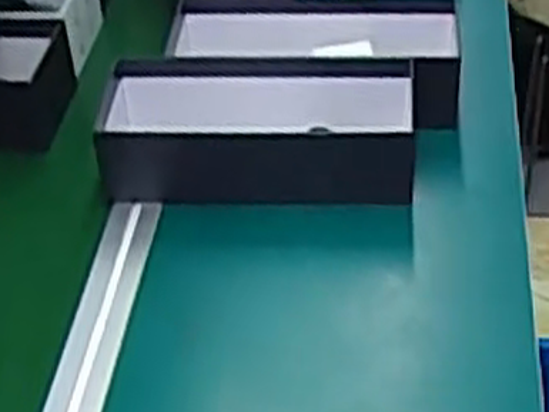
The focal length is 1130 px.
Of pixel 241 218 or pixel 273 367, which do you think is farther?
pixel 241 218

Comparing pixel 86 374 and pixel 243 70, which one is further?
pixel 243 70

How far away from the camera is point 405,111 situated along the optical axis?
3.218 ft

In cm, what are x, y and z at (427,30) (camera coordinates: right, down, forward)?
(14.0, -16.1, 105.0)

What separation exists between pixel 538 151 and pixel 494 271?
1186mm

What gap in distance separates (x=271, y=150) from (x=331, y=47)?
0.642ft

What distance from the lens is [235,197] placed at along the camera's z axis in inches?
35.95

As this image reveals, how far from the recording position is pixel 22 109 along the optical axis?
0.996 meters

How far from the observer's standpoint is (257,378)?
79.6 centimetres

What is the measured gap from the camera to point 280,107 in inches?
38.60

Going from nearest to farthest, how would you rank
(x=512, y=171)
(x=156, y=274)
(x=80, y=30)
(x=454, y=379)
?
(x=454, y=379)
(x=156, y=274)
(x=512, y=171)
(x=80, y=30)

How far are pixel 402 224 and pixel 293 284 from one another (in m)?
0.108

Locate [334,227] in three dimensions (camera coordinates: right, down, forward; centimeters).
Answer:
(4.8, 1.7, 89.7)

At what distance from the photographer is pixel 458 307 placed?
850 millimetres

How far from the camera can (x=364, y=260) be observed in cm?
86.6

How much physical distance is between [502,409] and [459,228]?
0.567 ft

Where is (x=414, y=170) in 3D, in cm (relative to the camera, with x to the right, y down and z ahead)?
(11.2, -2.8, 90.6)

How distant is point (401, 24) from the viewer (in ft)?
3.411

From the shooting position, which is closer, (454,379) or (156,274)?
(454,379)

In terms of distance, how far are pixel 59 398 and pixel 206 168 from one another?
22.0cm

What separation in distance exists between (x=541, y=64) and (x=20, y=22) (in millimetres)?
877

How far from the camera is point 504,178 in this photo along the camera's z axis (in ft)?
3.143

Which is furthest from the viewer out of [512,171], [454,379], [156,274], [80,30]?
[80,30]
